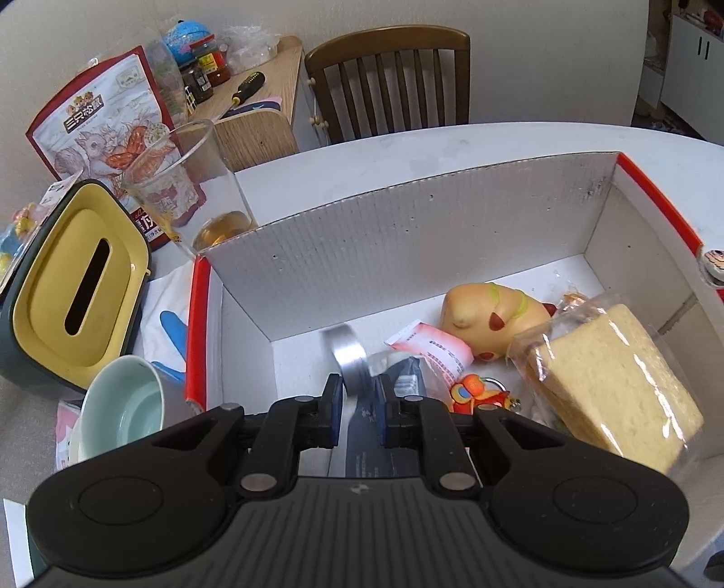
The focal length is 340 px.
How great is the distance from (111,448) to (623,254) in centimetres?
39.7

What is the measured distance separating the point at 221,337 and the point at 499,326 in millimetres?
155

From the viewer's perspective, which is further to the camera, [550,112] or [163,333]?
[550,112]

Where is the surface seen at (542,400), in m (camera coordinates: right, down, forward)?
(0.098, 0.053, 0.155)

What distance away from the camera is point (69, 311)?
20.3 centimetres

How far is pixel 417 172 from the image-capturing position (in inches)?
13.46

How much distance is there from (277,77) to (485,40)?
2.204ft

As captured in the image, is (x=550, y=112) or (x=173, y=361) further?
(x=550, y=112)

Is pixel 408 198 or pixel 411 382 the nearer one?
pixel 411 382

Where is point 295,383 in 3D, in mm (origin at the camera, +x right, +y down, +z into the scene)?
(-45, 59, 235)

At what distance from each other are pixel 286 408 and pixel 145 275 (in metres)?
0.300

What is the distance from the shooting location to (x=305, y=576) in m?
0.037

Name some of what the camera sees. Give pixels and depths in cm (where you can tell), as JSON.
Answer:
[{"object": "mint bowl", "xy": [122, 407], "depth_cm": 20.1}, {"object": "yellow-topped tissue box", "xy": [77, 280], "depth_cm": 21.6}, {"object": "yellow toy", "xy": [493, 316], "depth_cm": 18.4}, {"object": "drinking glass", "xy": [190, 190]}, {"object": "white cardboard box", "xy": [407, 253], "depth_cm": 20.8}, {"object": "pink packet", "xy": [435, 346], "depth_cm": 18.9}]

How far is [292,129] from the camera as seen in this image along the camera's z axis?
0.414m

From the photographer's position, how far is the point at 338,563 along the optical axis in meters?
0.040

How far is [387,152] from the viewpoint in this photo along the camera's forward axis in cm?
37.2

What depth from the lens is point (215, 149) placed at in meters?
0.193

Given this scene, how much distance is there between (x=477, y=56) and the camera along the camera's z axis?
79.7 centimetres
